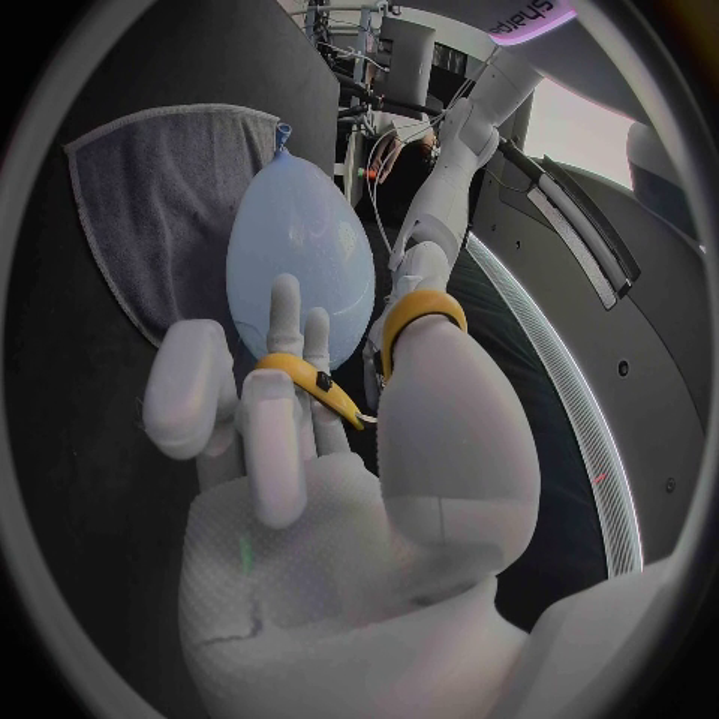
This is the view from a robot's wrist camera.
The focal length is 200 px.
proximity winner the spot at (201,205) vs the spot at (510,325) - The spot at (201,205)
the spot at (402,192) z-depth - 2.44 m
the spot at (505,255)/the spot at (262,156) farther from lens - The spot at (505,255)
